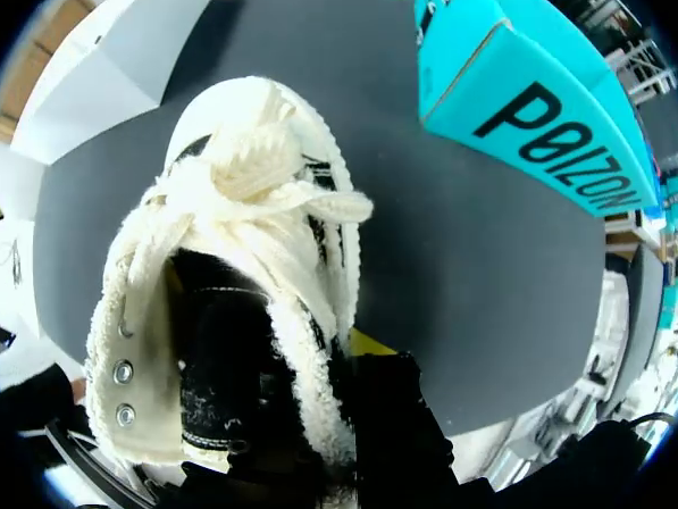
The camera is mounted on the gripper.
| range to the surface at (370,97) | 21.4 centimeters |
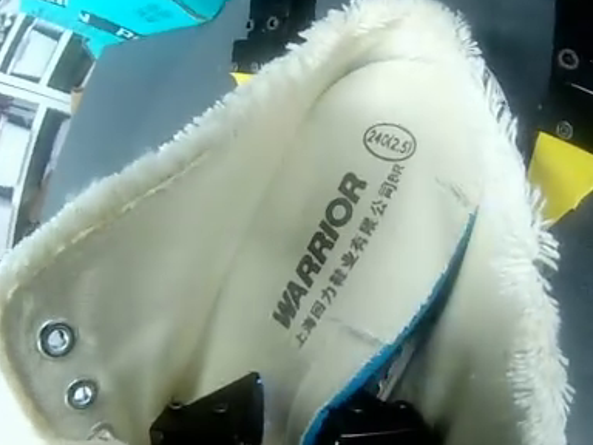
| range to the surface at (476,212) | 7.2 centimeters |
